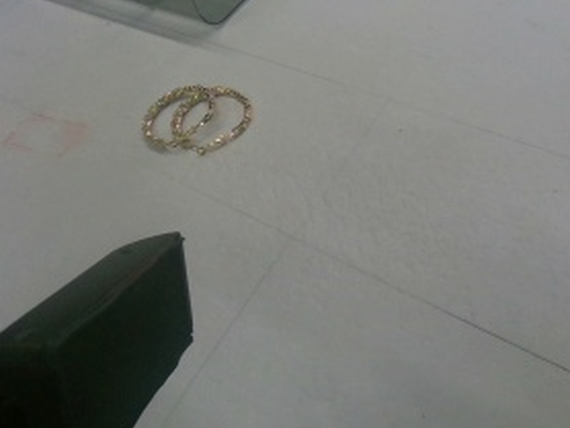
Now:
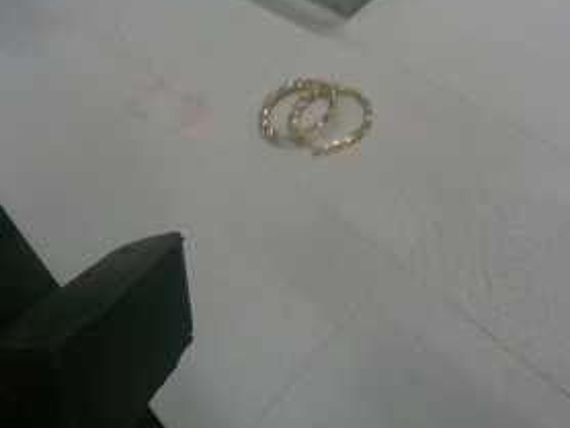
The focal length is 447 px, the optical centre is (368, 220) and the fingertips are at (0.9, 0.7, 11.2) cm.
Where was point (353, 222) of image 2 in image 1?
[245, 207]
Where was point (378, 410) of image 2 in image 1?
[290, 370]
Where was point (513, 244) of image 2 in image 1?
[393, 198]
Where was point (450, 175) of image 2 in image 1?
[329, 149]
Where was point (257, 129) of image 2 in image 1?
[142, 141]
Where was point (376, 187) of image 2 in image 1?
[262, 172]
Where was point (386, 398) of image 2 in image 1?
[296, 357]
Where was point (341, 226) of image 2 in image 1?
[234, 213]
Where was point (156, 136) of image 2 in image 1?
[39, 165]
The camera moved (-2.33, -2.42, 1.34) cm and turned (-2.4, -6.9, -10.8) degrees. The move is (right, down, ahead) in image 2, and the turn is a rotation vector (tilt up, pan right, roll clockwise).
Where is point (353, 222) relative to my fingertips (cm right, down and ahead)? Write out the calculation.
Match in image 1: (245, 207)
Lens distortion: small
With the camera's turn undone = (245, 207) rotated by (2.4, 6.9, 10.8) degrees = (307, 172)
Disparity in y = 172 - 222 = -50 px
Pixels from centre = 172 - 220 = -48 px
Depth = (focal length * move down - pixels from centre * move ahead) / disparity = (447 * (-2.42) - (-48) * 1.34) / (-50) = (-1081.74 - (-64.32)) / (-50) = -1017.42 / (-50) = 20.3 cm
Right of the camera = (x - centre x) * depth / focal length = (353 - 368) * 20.3 / 447 = -0.7 cm
Down from the camera = (y - centre y) * depth / focal length = (222 - 220) * 20.3 / 447 = 0.1 cm
Offset = (right, down, depth) - fingertips = (-0.7, 0.1, 20.3) - (0.9, 0.7, 11.2) = (-1.6, -0.6, 9.1) cm
Between the fingers? no
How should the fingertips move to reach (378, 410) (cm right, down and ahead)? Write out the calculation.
Match in image 1: (290, 370)
Lens distortion: small
With the camera's turn undone = (290, 370) rotated by (2.4, 6.9, 10.8) degrees = (321, 335)
Disparity in y = 335 - 410 = -75 px
Pixels from centre = 335 - 220 = 115 px
Depth = (focal length * move down - pixels from centre * move ahead) / disparity = (447 * (-2.42) - 115 * 1.34) / (-75) = (-1081.74 - 154.1) / (-75) = -1235.84 / (-75) = 16.5 cm
Right of the camera = (x - centre x) * depth / focal length = (378 - 368) * 16.5 / 447 = 0.4 cm
Down from the camera = (y - centre y) * depth / focal length = (410 - 220) * 16.5 / 447 = 7.0 cm
Offset = (right, down, depth) - fingertips = (0.4, 7.0, 16.5) - (0.9, 0.7, 11.2) = (-0.5, 6.3, 5.3) cm
Between the fingers? no
